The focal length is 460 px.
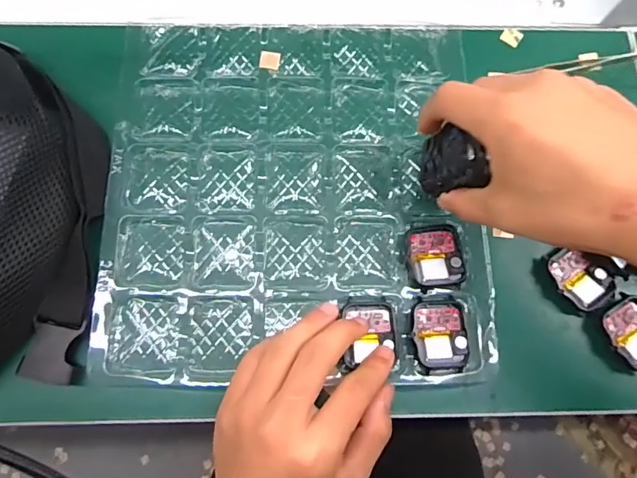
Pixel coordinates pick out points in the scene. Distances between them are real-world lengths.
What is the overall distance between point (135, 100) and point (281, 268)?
17.6cm

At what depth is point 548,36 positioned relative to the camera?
388 mm

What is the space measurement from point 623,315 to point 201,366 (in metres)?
0.287

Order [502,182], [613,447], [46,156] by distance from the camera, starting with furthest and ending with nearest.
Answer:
[613,447], [46,156], [502,182]

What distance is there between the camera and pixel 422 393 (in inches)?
12.35

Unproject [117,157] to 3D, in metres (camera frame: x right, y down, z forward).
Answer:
(-0.145, -0.059, 0.325)

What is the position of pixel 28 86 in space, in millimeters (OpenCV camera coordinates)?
(-190, -100, 291)

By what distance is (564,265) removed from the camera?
13.11 inches

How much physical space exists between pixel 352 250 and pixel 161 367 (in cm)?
15.0

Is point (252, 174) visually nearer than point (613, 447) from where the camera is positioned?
Yes

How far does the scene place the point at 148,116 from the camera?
34.2cm

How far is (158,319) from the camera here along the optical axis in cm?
31.0

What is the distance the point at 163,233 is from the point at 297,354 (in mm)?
130

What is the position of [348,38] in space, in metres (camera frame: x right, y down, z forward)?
(0.023, -0.162, 0.368)

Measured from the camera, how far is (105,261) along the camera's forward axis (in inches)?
12.07

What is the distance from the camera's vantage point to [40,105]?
11.51 inches

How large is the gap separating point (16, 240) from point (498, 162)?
0.287m

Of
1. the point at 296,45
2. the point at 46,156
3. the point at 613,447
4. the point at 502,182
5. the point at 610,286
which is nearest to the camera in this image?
the point at 502,182

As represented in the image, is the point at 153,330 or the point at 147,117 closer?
the point at 153,330

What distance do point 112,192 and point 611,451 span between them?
113.6 cm

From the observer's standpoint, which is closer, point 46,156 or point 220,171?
point 46,156

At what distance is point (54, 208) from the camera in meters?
0.301

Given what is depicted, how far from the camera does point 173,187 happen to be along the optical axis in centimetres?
33.1
